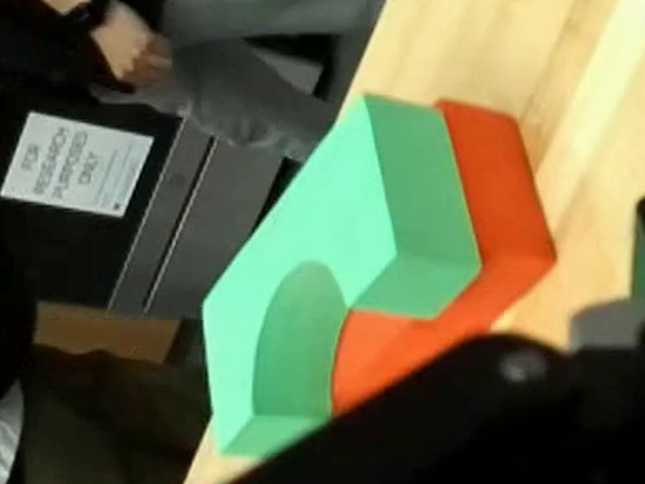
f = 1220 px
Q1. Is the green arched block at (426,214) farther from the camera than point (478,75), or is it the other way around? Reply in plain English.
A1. Point (478,75) is more distant.

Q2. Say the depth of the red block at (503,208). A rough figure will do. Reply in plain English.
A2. Around 45 centimetres.

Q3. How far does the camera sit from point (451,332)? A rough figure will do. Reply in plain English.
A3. That's 48 centimetres.

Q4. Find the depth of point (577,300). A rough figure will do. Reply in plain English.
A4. That's 44 centimetres.

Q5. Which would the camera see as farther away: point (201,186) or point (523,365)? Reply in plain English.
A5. Point (201,186) is more distant.

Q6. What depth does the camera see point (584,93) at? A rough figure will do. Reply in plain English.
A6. That's 46 centimetres.

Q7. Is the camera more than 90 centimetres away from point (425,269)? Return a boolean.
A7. False

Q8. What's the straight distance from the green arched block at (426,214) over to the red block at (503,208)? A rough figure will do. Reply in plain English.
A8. Estimated: 4 centimetres.

